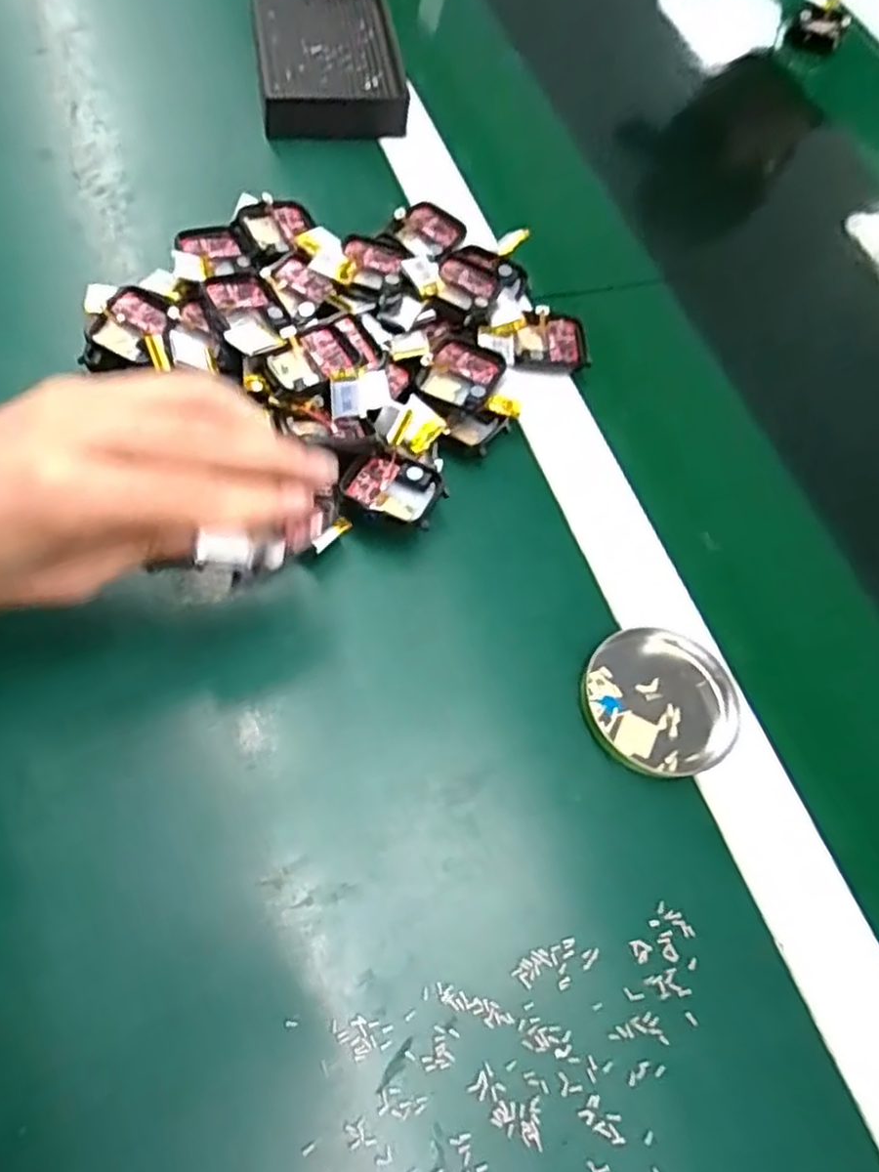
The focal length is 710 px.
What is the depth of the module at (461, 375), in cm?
36.3
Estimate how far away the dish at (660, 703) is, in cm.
31.5
